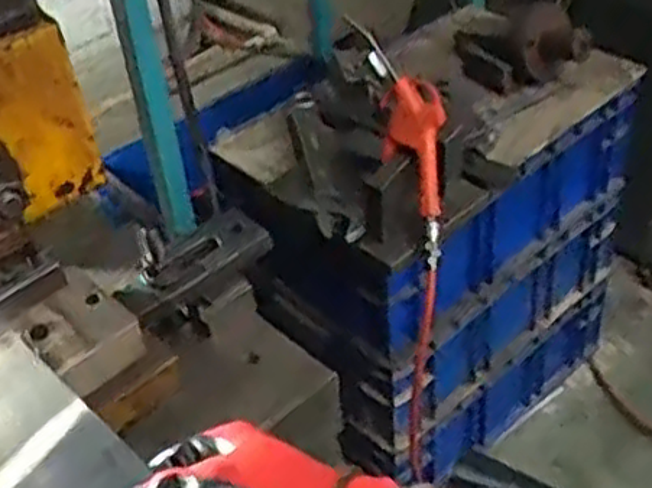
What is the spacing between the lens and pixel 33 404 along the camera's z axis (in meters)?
0.535

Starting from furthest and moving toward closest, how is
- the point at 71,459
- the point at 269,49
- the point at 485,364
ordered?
the point at 269,49 > the point at 485,364 > the point at 71,459

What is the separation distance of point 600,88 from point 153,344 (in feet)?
3.213

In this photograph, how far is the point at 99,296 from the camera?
61.2 centimetres

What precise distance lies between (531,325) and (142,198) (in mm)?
645

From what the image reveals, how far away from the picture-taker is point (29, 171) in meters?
0.434

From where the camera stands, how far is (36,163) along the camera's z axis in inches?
17.15

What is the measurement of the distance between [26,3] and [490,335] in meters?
0.982

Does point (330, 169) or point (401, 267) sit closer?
point (401, 267)

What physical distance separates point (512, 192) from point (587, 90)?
1.085ft

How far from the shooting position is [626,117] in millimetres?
1284

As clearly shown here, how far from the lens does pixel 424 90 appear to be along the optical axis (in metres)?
0.982

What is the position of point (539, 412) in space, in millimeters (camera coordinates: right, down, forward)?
(349, 275, 1479)

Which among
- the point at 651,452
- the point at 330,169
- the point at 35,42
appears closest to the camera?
the point at 35,42

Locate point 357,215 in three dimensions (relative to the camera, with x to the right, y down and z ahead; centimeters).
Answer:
(3.6, -3.1, 101.7)

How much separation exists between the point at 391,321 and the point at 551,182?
1.086 ft

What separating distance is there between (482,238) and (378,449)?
32.4 cm

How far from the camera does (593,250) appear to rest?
1412 mm

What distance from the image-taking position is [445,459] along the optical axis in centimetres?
127.2

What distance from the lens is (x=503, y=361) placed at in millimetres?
1332

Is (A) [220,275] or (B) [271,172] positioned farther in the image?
(B) [271,172]

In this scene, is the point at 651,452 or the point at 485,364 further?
the point at 651,452

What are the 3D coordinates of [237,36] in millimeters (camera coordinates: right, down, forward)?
(-238, -561, 2477)
